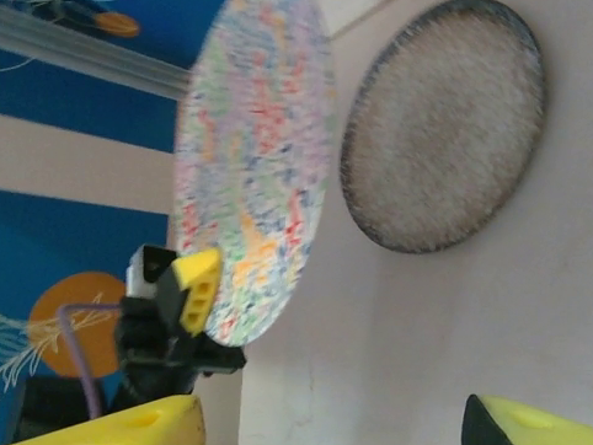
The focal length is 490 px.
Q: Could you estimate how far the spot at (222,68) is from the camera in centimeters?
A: 39.2
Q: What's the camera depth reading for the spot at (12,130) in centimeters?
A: 73.3
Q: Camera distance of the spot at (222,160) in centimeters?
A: 38.5
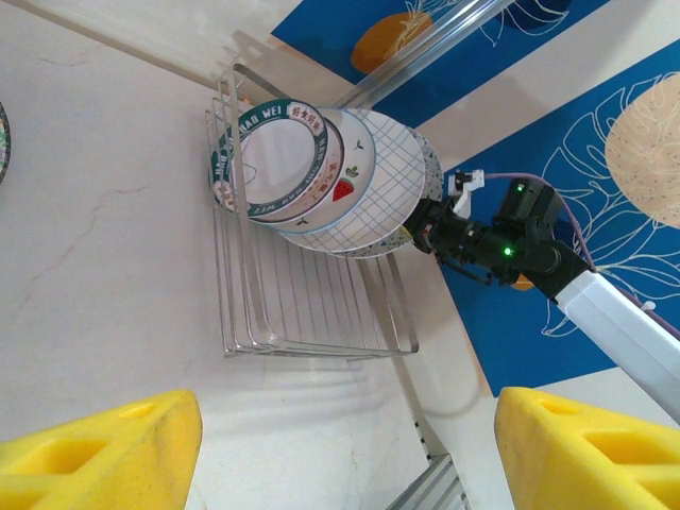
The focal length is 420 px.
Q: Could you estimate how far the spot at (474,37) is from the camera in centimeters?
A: 76.7
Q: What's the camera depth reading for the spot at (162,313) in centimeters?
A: 45.3
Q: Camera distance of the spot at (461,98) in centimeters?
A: 78.2
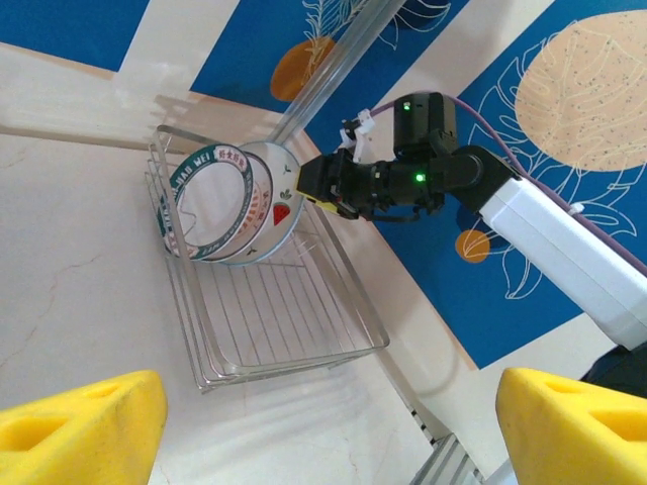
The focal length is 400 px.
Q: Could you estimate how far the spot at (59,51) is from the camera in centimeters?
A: 51.5
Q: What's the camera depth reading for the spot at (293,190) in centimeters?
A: 59.9
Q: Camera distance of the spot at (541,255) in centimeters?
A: 38.5
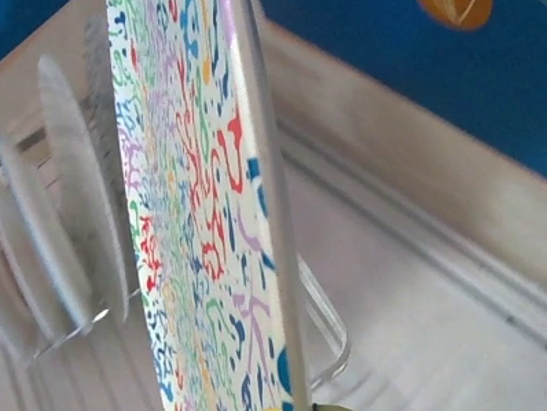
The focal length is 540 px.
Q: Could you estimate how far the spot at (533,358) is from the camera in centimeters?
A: 44.8
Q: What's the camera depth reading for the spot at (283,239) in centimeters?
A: 6.5
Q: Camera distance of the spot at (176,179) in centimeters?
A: 16.7
